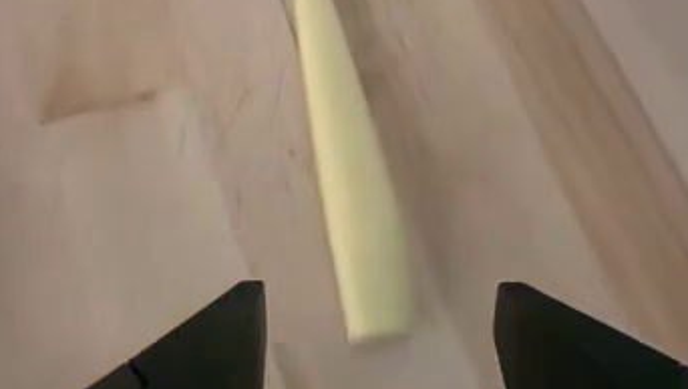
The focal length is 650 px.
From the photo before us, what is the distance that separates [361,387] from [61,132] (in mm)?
109

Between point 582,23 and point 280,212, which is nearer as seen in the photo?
point 280,212

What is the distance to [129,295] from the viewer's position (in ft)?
0.559

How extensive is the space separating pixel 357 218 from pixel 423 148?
1.11 inches

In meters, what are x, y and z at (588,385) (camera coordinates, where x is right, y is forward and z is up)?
(0.029, 0.077, -0.022)

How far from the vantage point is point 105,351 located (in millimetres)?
166

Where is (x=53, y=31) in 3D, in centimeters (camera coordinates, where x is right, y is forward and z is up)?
(-8.7, 19.1, 4.9)

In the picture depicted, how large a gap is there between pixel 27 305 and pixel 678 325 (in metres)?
0.173

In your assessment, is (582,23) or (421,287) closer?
(421,287)

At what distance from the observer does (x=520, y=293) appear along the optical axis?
0.332ft

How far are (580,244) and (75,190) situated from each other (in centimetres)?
14.0

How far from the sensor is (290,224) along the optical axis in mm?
178

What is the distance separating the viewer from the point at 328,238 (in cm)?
17.8

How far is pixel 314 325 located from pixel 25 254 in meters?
0.080

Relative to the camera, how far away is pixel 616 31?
0.655 ft

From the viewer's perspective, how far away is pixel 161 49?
191 millimetres

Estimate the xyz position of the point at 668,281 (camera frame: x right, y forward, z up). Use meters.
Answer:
(0.088, 0.178, -0.023)

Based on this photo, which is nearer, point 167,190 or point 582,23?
point 167,190

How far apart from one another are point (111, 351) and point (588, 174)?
0.139m

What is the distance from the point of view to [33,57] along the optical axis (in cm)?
18.8

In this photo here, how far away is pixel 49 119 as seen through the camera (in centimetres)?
18.3
